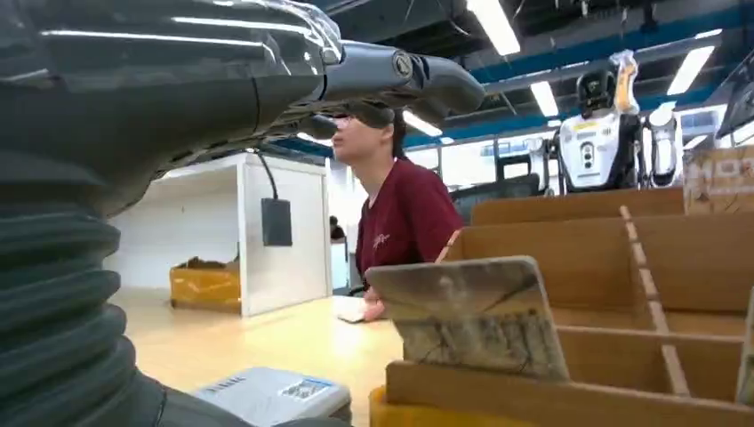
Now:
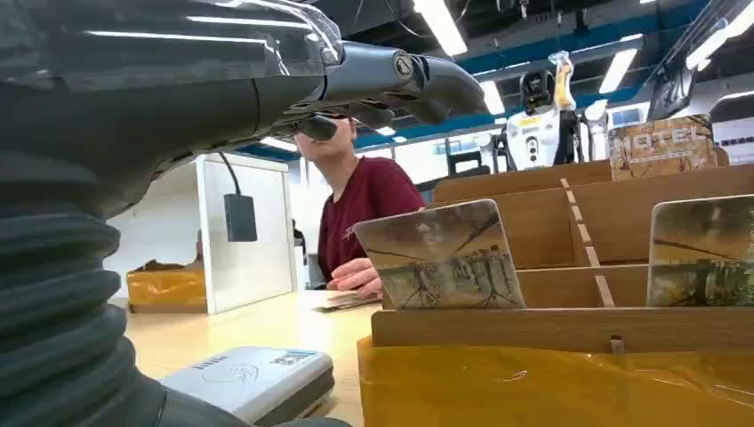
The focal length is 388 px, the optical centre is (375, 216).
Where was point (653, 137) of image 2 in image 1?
[743, 164]
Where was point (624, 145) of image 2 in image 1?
[704, 172]
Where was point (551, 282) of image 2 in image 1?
[604, 346]
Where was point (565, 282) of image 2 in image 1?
[621, 348]
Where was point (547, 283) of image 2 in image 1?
[598, 346]
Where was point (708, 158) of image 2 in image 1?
out of view
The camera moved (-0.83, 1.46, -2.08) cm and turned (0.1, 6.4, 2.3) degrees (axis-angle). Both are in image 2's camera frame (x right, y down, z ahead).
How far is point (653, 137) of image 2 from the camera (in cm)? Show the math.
Same point in image 1: (743, 164)
Lens distortion: small
With the camera's turn undone = (743, 164) rotated by (-0.1, -6.4, -2.3) degrees = (666, 157)
Disparity in y = 157 - 137 = 20 px
Pixels from centre = 157 - 216 = -59 px
Depth = (focal length * move down - pixels from centre * move ahead) / disparity = (388 * 1.46 - (-59) * (-2.08)) / 20 = (566.48 - 122.72) / 20 = 443.76 / 20 = 22.2 cm
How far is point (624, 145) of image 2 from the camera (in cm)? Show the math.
Same point in image 1: (704, 172)
Lens distortion: small
With the camera's turn undone = (704, 172) rotated by (-0.1, -6.4, -2.3) degrees = (634, 165)
Disparity in y = 165 - 145 = 20 px
Pixels from centre = 165 - 216 = -51 px
Depth = (focal length * move down - pixels from centre * move ahead) / disparity = (388 * 1.46 - (-51) * (-2.08)) / 20 = (566.48 - 106.08) / 20 = 460.4 / 20 = 23.0 cm
